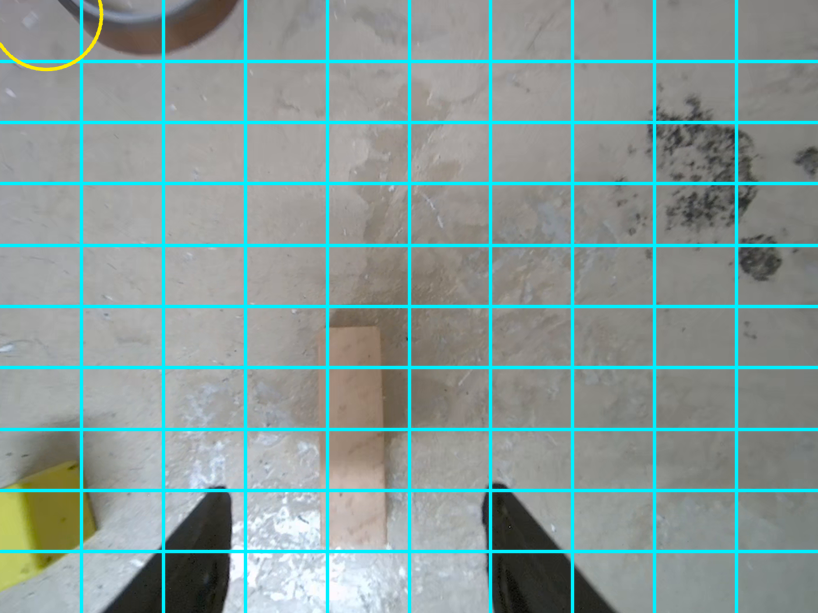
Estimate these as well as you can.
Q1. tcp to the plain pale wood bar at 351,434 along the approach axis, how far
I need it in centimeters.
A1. 4.8 centimeters

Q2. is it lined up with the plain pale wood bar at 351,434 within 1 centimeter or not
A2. no

